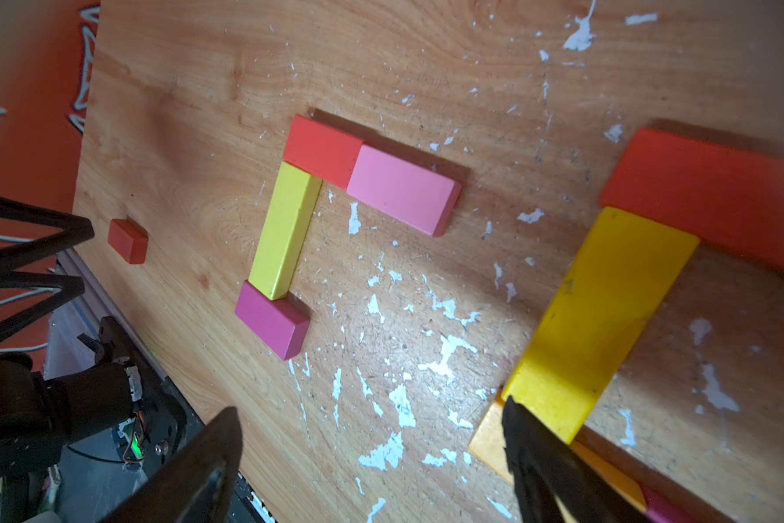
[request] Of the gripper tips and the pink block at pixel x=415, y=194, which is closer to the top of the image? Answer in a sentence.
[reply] The pink block at pixel x=415, y=194 is nearer the top of the image than the gripper tips.
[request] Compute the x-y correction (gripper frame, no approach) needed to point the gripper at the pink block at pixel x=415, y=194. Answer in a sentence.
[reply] The in-plane displacement from the gripper axis to the pink block at pixel x=415, y=194 amounts to 0.021 metres to the right and 0.044 metres up.
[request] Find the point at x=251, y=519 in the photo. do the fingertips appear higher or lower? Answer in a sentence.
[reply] In the photo, the fingertips appear higher than the point at x=251, y=519.
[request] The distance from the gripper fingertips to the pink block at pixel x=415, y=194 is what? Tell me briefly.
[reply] 0.103 metres away.
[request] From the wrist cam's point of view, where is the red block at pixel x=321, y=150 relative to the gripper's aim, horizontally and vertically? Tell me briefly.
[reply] Roughly 0.034 metres to the left and 0.058 metres up.
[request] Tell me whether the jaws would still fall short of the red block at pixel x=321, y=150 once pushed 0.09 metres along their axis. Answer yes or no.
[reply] Yes
